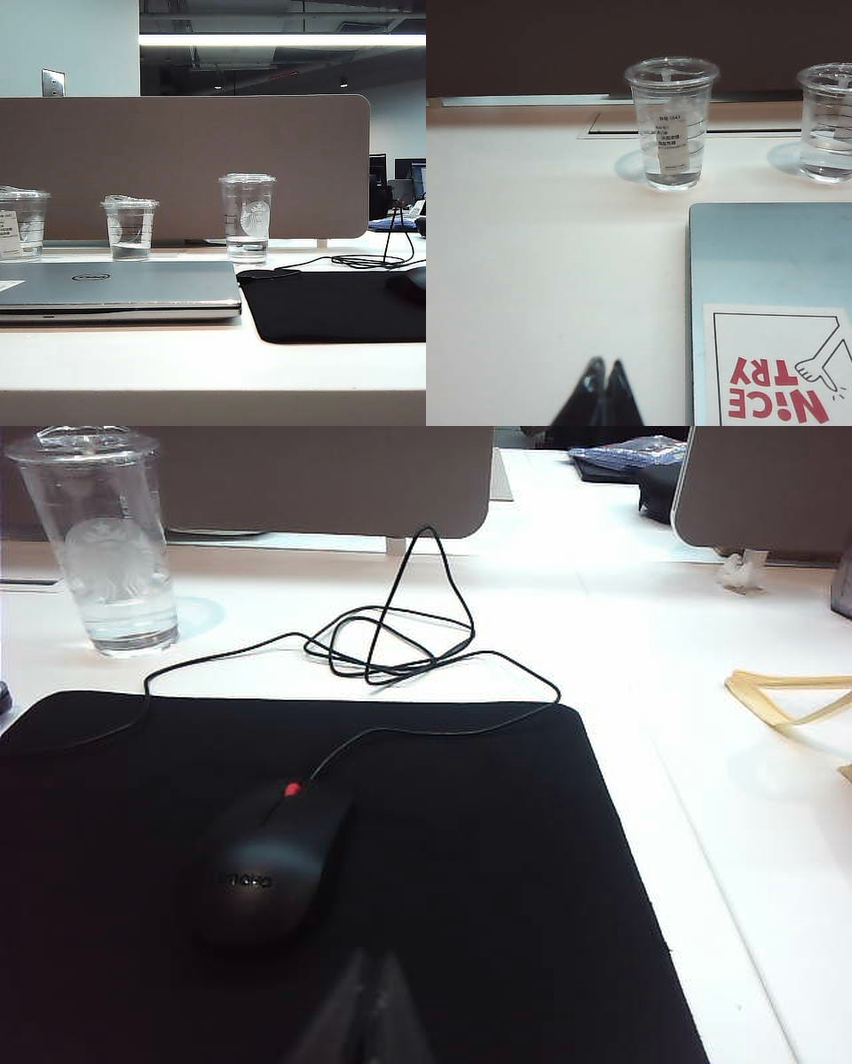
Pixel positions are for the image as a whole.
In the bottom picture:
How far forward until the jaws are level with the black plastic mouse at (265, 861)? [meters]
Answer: 0.123
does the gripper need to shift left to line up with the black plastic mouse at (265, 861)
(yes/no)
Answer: Yes.
